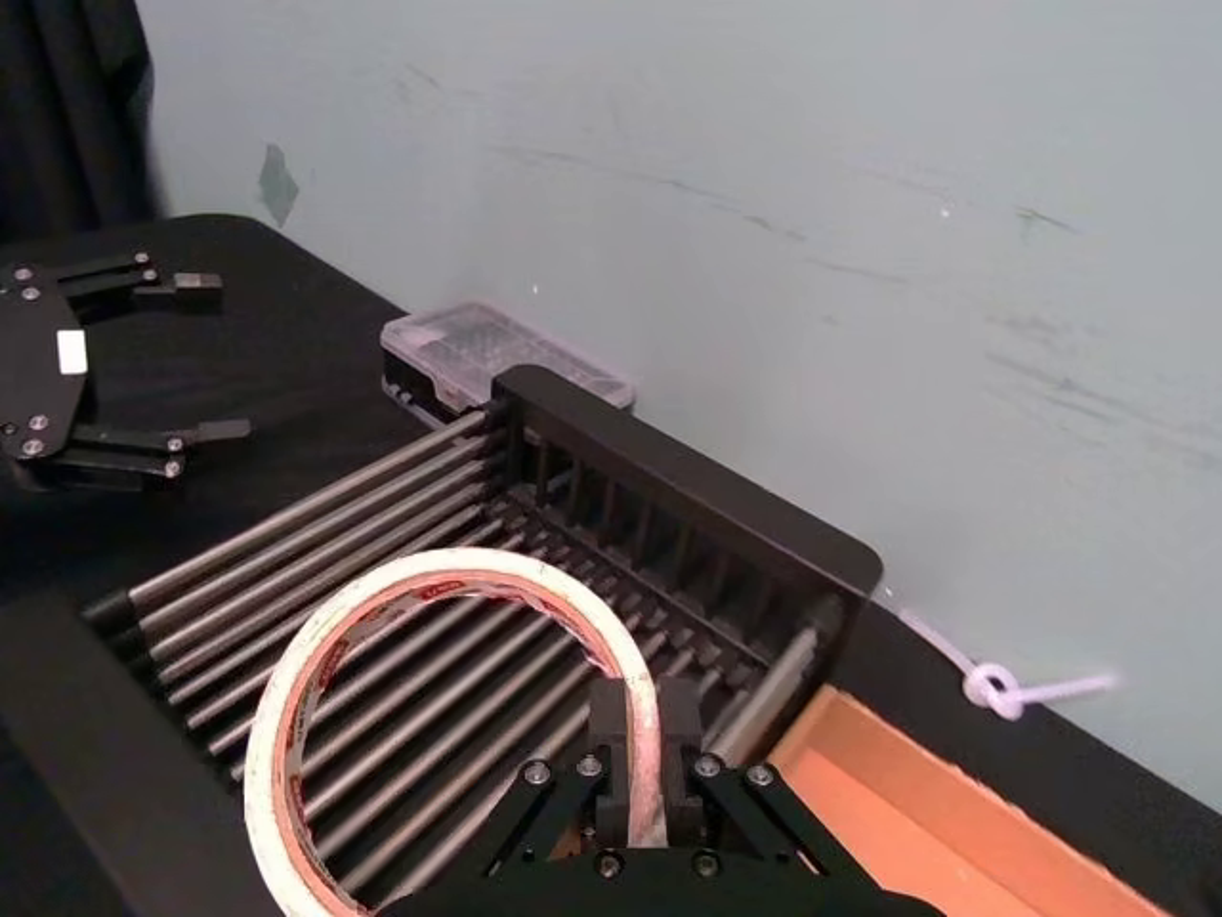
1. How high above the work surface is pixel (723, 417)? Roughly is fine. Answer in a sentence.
It's 6 cm up.
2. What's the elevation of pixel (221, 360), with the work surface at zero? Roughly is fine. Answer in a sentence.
It's 0 cm up.
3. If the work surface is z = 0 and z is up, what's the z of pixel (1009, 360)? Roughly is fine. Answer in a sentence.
It's 16 cm up.
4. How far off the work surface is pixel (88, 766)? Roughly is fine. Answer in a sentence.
It's 9 cm up.
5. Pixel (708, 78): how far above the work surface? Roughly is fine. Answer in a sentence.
Its height is 23 cm.
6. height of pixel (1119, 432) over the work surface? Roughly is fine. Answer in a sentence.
It's 15 cm up.
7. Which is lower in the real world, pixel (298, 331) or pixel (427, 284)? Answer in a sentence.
It's pixel (298, 331).
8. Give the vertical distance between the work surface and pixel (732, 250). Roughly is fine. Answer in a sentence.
It's 16 cm up.
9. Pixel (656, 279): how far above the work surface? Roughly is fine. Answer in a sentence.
It's 12 cm up.
